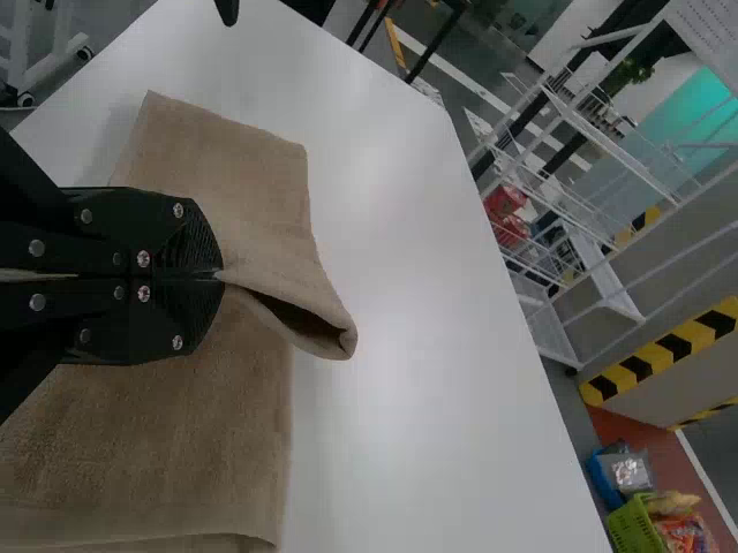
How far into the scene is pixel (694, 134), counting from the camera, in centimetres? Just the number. 211.3
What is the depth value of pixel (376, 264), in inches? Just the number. 20.5
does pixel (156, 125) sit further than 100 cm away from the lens No.
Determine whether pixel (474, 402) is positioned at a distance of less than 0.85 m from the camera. Yes.
